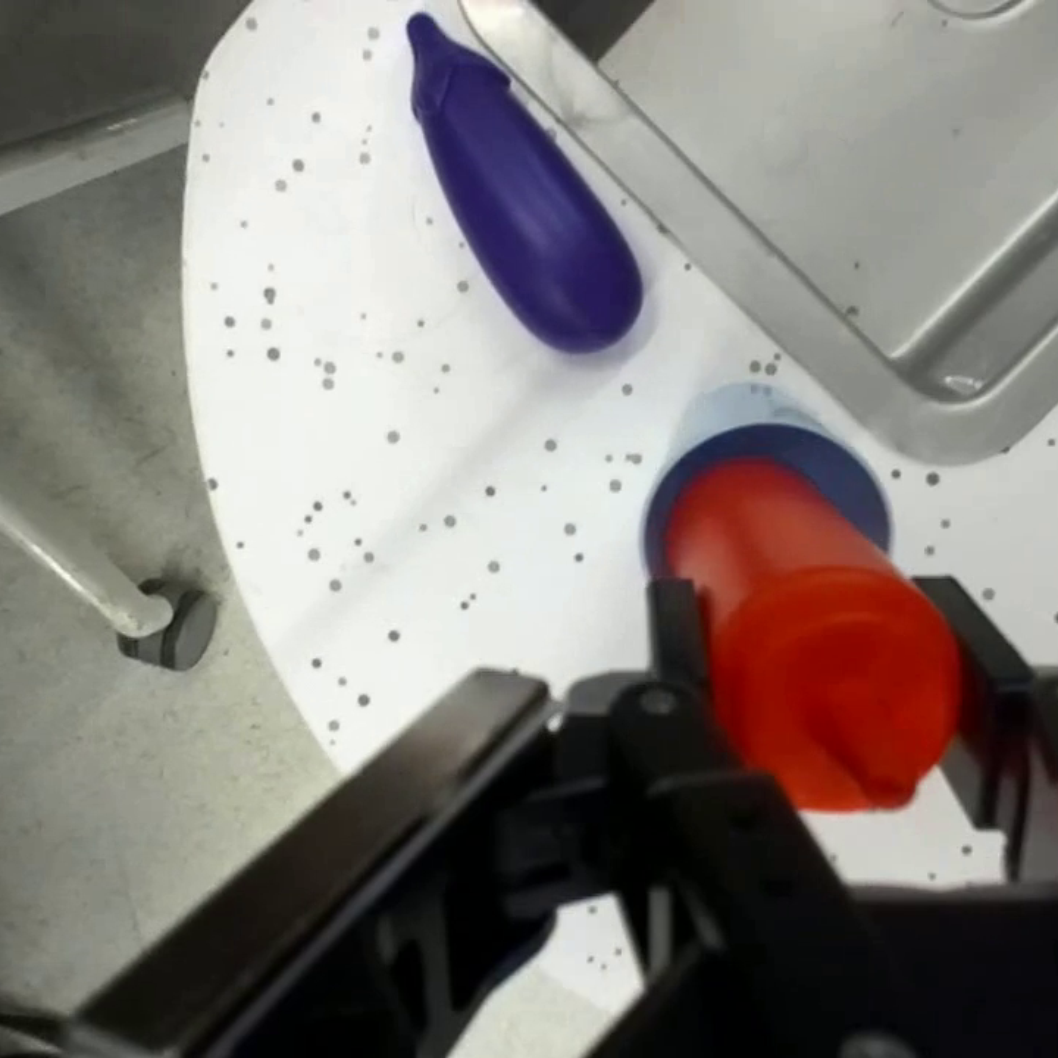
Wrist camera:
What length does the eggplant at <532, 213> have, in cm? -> approximately 7.9 cm
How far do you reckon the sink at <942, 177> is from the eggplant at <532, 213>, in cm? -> approximately 14.1 cm
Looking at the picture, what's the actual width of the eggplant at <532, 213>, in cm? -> approximately 2.8 cm
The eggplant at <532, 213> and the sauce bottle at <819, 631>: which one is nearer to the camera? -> the sauce bottle
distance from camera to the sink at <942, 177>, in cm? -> approximately 31.6 cm
